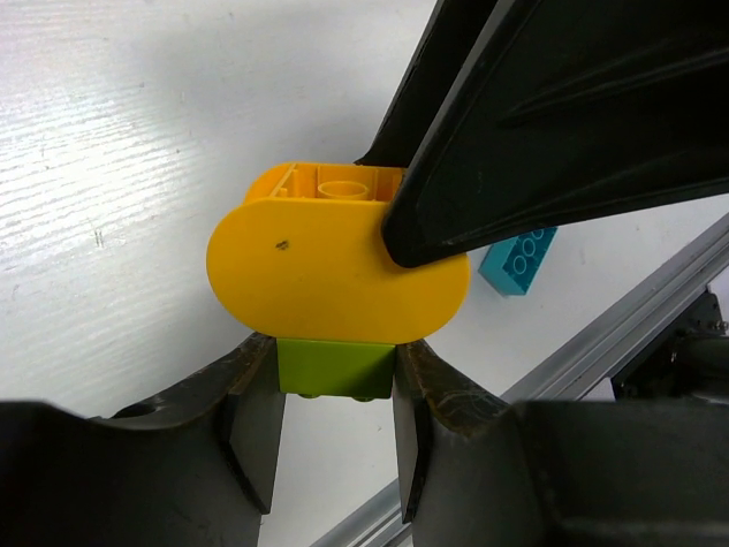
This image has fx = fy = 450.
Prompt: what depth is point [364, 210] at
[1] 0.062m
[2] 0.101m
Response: [2] 0.101m

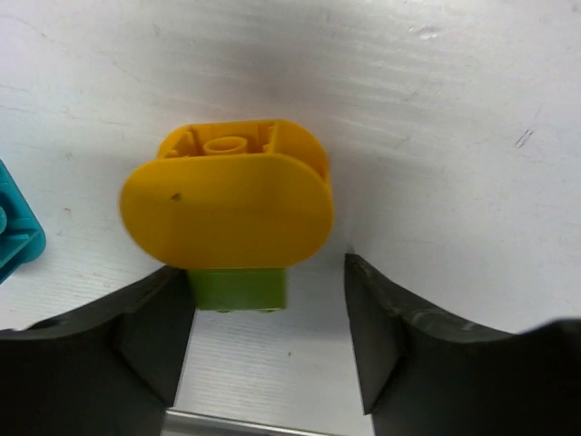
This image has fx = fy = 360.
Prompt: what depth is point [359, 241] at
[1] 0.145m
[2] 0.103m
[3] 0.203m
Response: [1] 0.145m

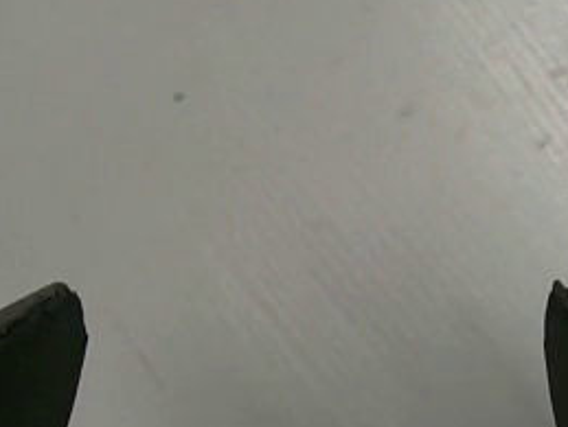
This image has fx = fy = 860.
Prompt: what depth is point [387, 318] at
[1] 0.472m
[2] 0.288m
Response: [2] 0.288m

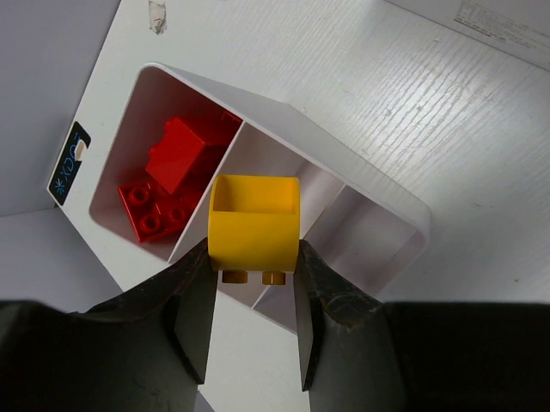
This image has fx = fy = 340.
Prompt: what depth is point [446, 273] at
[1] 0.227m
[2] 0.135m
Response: [1] 0.227m

